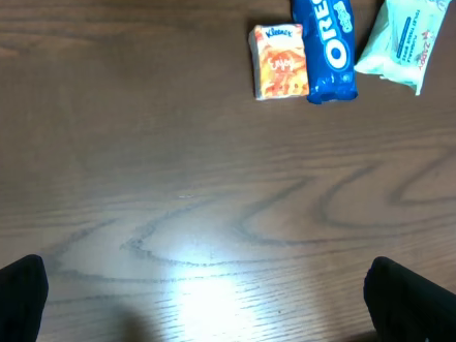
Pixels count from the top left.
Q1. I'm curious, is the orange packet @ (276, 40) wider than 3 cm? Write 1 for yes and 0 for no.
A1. 1

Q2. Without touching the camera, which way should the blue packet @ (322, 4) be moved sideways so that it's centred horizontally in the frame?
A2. left

